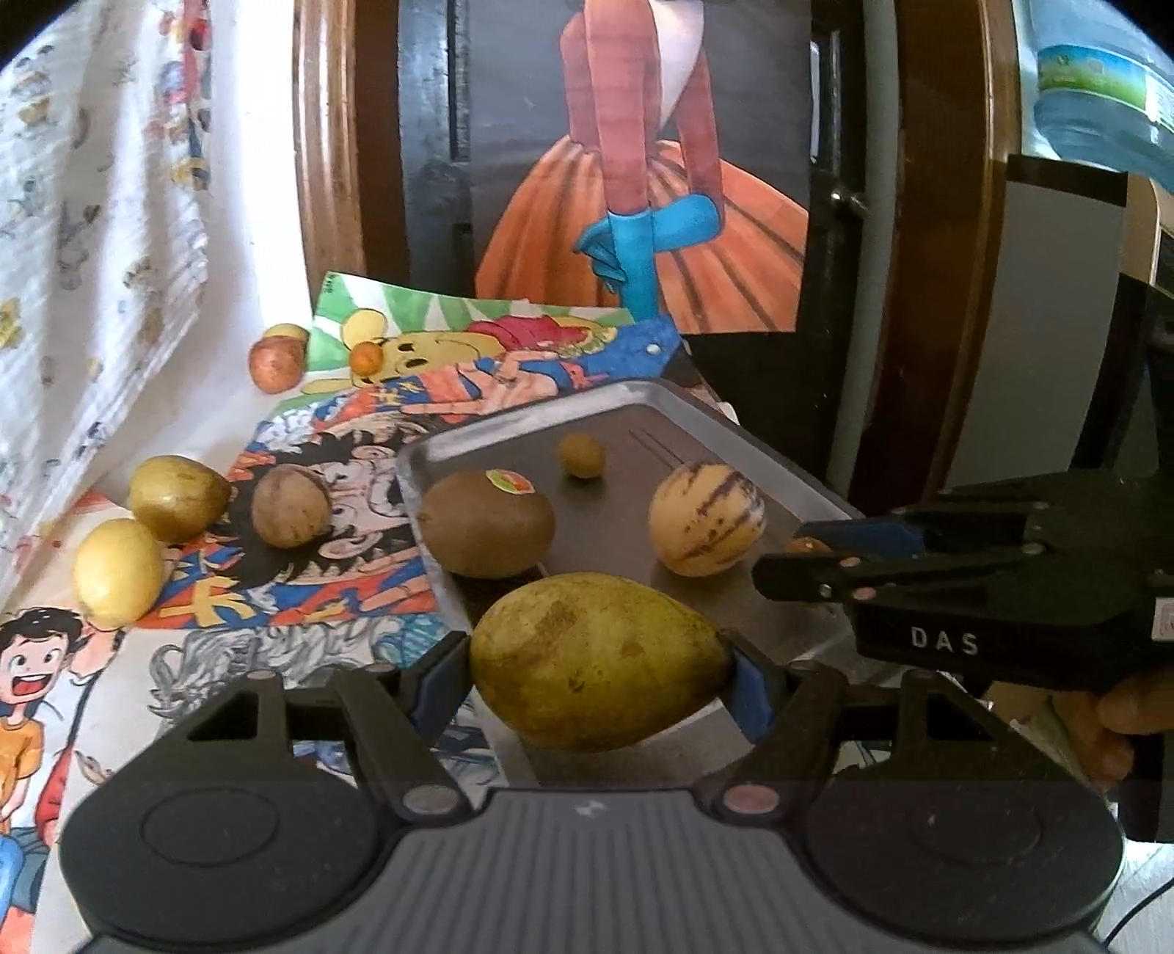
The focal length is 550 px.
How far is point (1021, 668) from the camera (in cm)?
9.7
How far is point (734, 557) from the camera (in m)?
0.233
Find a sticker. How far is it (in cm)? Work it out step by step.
Position in the image: (507, 481)
Edges: (486, 475), (535, 489)
Size in the image = sqrt((535 - 486)^2 + (489 - 475)^2) = 51 px
Real size ≈ 2.3 cm
Distance = focal length * real size / size in the image = 550 * 2.3 / 51 = 24.8 cm
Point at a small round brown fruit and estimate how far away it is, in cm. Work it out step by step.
Position in the image: (580, 455)
Edges: (558, 455), (605, 455)
Size in the image = 605 - 558 = 47 px
Real size ≈ 2.8 cm
Distance = focal length * real size / size in the image = 550 * 2.8 / 47 = 32.8 cm
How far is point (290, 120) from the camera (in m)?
0.433
